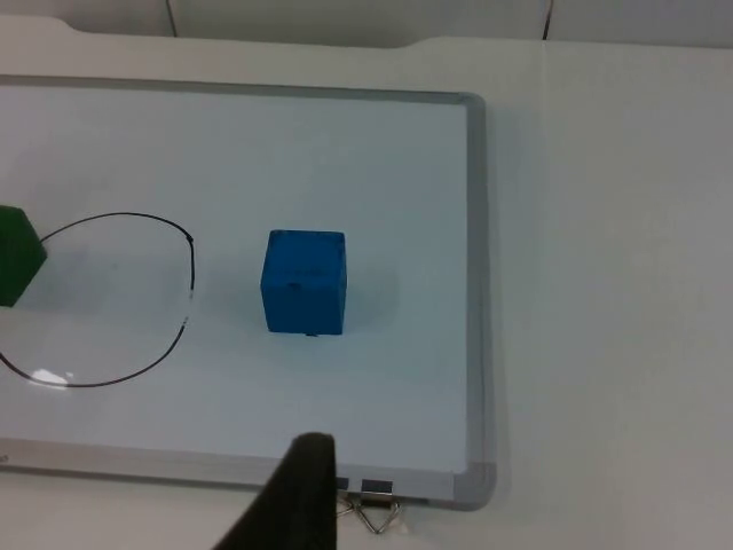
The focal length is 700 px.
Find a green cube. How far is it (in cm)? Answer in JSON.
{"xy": [21, 249], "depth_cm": 47.5}
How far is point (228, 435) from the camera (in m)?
0.419
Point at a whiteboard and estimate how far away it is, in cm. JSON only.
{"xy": [230, 166], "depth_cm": 58.0}
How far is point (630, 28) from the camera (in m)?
0.707
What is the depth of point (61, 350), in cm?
46.3
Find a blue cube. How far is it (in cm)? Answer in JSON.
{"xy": [304, 272], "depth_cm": 43.2}
